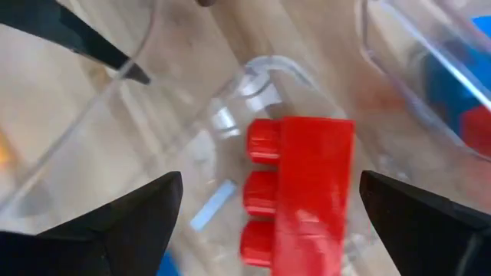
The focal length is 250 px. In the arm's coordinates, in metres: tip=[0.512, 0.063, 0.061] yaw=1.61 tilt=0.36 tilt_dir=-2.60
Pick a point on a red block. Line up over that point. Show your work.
Red block: pixel (297, 195)
Spot straight below the gripper: (278, 170)
Offset right in the image ≈ 0.011 m
Offset up in the image ≈ -0.012 m
Image right, in the arm's axes = (cos(yaw), sin(yaw)) = (cos(1.61), sin(1.61)) = (-0.039, 0.999)
Image up, in the arm's axes = (-sin(yaw), cos(yaw)) = (-0.999, -0.039)
Move = offset right × image right + offset up × image up = 0.011 × (-0.039, 0.999) + (-0.012) × (-0.999, -0.039) = (0.012, 0.011) m
Goal = tip + move = (0.512, 0.063) + (0.012, 0.011) = (0.524, 0.074) m
Length of the move = √(0.012² + 0.011²) = 0.016 m
Lined up to begin with (within 0.02 m)? 0.016 < 0.02, so yes
